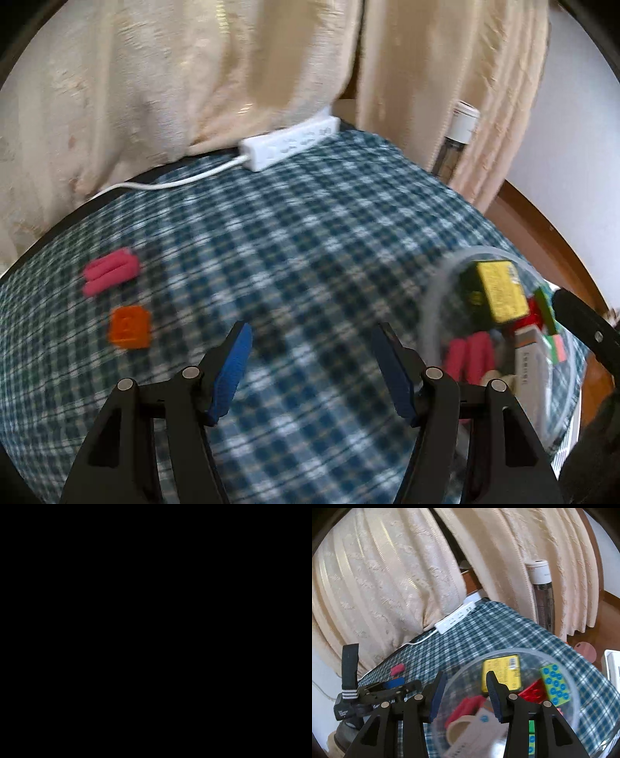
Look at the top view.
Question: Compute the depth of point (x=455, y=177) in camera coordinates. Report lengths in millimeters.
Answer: 749 millimeters

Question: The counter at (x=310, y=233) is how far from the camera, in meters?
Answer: 0.244 meters

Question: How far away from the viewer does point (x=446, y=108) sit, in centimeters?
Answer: 35.4 centimeters

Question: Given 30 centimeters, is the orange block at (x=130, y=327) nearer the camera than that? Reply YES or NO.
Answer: YES

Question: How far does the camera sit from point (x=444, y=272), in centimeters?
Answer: 18.4 centimeters

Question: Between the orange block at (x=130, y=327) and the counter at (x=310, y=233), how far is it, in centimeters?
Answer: 19.4 centimeters

